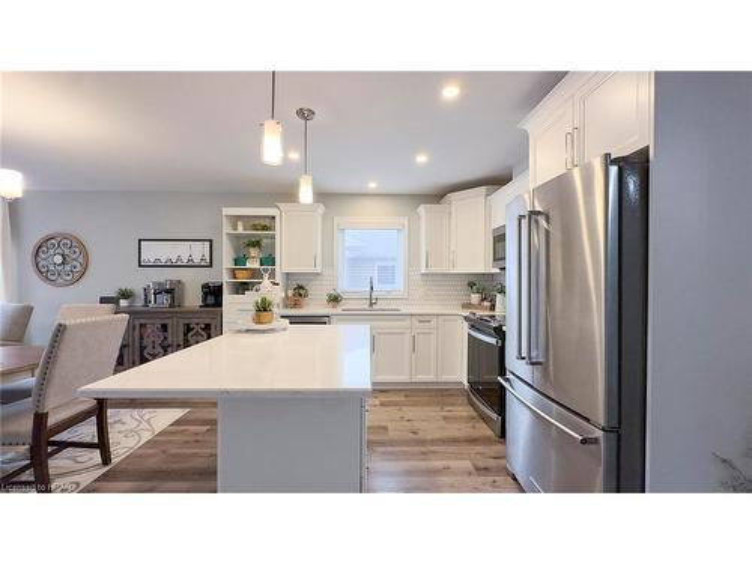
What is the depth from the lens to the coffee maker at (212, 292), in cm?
426.6
